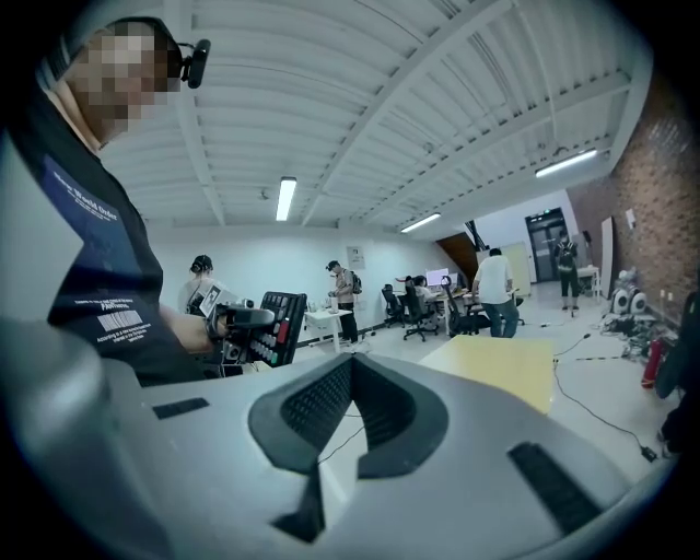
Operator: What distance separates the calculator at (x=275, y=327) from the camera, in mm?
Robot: 239 millimeters
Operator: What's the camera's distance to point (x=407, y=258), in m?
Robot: 5.056 meters
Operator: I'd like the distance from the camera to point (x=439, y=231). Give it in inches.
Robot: 186.3 inches
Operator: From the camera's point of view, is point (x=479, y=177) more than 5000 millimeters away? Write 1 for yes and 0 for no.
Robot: 0
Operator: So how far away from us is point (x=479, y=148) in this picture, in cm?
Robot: 157.6 centimeters
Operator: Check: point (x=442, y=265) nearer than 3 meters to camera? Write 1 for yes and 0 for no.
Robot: 0
